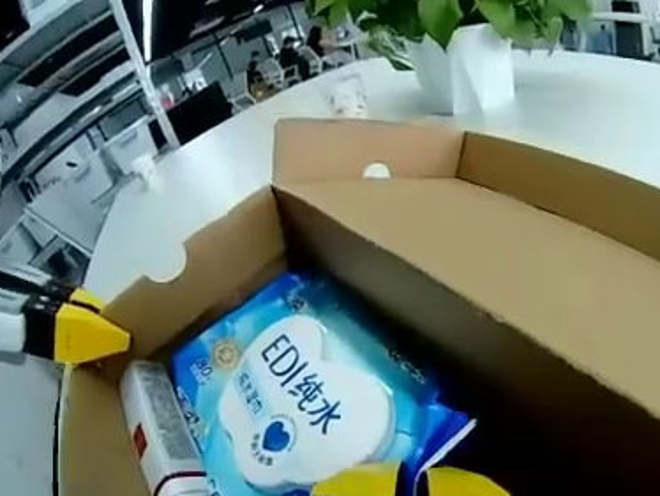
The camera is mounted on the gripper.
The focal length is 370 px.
Query: From this vantage point, how far off is the small white tube located at x=168, y=459, in m?
Result: 0.144 metres from the camera.
Query: How far from the camera would you say the surface at x=157, y=295 is, in m?
Result: About 0.202 metres from the camera.
Query: For this image, determine the depth of the surface at x=230, y=239. In m, please.
Result: Approximately 0.213 metres.
Query: Am I right that the surface at x=401, y=203 is closer to the camera than the surface at x=154, y=226, or not? Return a boolean.
Result: True
